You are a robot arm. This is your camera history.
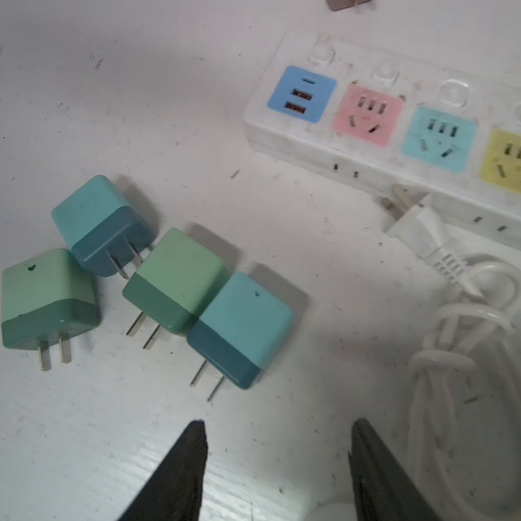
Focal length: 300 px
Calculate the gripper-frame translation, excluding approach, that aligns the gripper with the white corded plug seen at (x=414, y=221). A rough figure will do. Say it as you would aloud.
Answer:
Eight centimetres right, three centimetres up
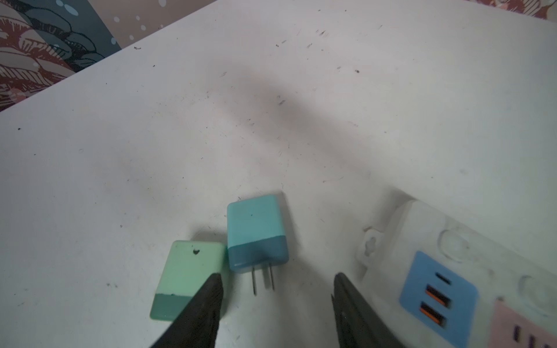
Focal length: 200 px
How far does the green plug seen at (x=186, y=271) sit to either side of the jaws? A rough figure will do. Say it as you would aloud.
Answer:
Six centimetres left
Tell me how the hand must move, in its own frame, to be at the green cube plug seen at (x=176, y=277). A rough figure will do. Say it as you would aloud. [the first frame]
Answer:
Five centimetres left, one centimetre up, eight centimetres forward
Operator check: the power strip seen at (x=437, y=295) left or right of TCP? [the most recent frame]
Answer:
Right
